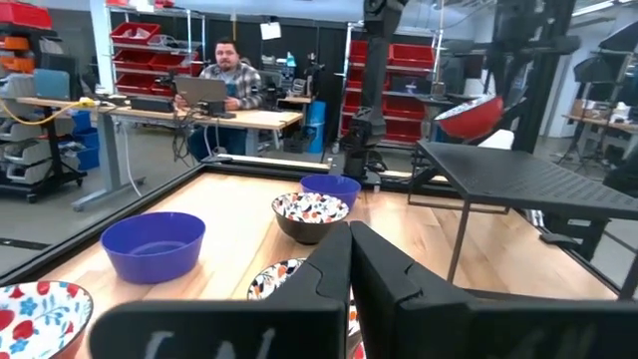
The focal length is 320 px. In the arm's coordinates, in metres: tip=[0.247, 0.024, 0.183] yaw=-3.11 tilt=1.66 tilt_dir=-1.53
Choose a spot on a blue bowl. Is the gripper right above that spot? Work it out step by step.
Blue bowl: pixel (152, 243)
Where the gripper would land: below the picture
Offset right in the picture: about -0.231 m
Offset up in the picture: about 0.309 m
Picture right, in the arm's axes = (cos(yaw), sin(yaw)) = (cos(-3.11), sin(-3.11)) = (-1.000, -0.032)
Picture up, in the arm's axes = (-sin(yaw), cos(yaw)) = (0.032, -1.000)
Move = offset right * picture right + offset up * picture up = -0.231 * (-1.000, -0.032) + 0.309 * (0.032, -1.000) = (0.241, -0.302) m
New position = tip + move = (0.247, 0.024) + (0.241, -0.302) = (0.488, -0.278) m
Distance to move = sqrt(0.241^2 + (-0.302)^2) = 0.386 m
Lined up (within 0.02 m)? 0.386 >= 0.02, so no
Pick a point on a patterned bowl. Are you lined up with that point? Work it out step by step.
Patterned bowl: pixel (309, 212)
Where the gripper would land: below the picture
Offset right in the picture: about -0.017 m
Offset up in the picture: about 0.413 m
Picture right, in the arm's axes = (cos(yaw), sin(yaw)) = (cos(-3.11), sin(-3.11)) = (-1.000, -0.032)
Picture up, in the arm's axes = (-sin(yaw), cos(yaw)) = (0.032, -1.000)
Move = offset right * picture right + offset up * picture up = -0.017 * (-1.000, -0.032) + 0.413 * (0.032, -1.000) = (0.030, -0.412) m
New position = tip + move = (0.247, 0.024) + (0.030, -0.412) = (0.277, -0.388) m
Distance to move = sqrt(0.030^2 + (-0.412)^2) = 0.413 m
Lined up (within 0.02 m)? 0.413 >= 0.02, so no
